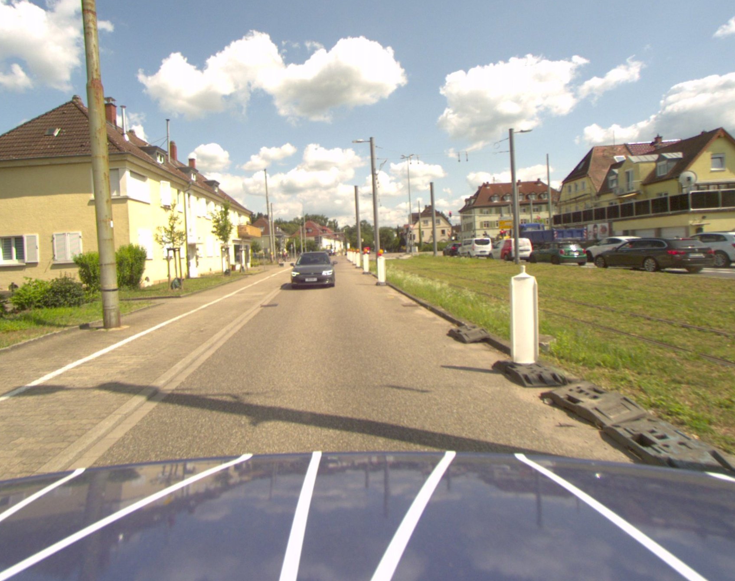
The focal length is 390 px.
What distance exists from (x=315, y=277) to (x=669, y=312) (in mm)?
10291

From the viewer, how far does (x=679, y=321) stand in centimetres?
909

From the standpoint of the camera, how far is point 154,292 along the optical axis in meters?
15.8

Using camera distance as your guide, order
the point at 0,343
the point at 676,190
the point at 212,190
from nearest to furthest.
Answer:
the point at 0,343 → the point at 212,190 → the point at 676,190

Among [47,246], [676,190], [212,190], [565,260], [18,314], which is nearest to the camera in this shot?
[18,314]

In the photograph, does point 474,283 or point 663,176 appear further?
point 663,176

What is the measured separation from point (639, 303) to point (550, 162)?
134 ft

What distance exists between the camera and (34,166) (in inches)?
635

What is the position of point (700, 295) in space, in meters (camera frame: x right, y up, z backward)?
(9.01, -0.07, -12.30)

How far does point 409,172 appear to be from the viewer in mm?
55954

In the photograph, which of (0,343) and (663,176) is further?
(663,176)

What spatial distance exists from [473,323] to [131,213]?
16395 millimetres

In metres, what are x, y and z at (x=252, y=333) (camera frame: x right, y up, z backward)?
(-2.44, -0.89, -7.98)

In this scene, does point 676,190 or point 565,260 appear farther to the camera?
point 676,190

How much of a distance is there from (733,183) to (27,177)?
5032 centimetres

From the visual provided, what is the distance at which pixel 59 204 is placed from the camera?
16.5 meters

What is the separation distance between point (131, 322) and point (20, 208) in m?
13.4

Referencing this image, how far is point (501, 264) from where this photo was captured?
27676mm

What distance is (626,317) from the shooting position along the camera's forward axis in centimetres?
963

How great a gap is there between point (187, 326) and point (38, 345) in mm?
2849

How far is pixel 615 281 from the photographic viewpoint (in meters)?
15.9

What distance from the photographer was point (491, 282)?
17817mm

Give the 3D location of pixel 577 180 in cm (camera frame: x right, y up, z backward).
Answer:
(2571, 1400, -5246)
